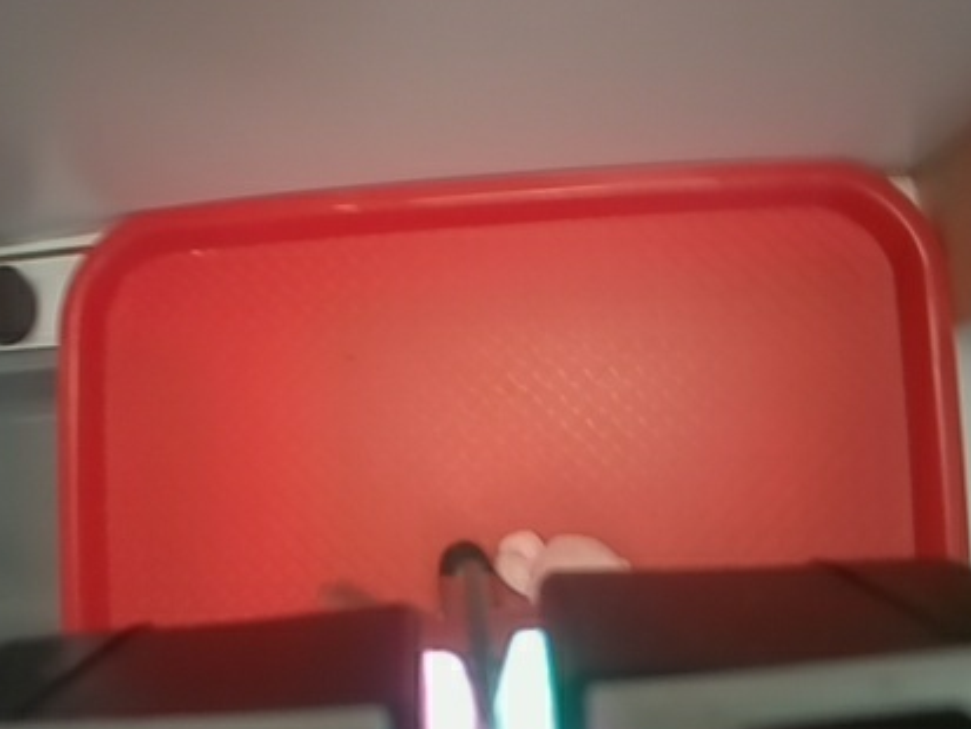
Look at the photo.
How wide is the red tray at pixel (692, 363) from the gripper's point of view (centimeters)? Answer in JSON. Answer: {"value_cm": 15.6}
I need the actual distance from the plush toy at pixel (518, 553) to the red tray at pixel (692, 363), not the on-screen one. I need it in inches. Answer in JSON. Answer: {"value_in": 4.5}
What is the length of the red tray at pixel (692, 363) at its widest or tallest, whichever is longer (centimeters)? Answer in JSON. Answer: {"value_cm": 39.9}
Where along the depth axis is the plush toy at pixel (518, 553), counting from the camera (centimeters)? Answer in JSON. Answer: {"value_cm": 33.2}
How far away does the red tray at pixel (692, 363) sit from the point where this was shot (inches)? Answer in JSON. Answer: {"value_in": 13.6}
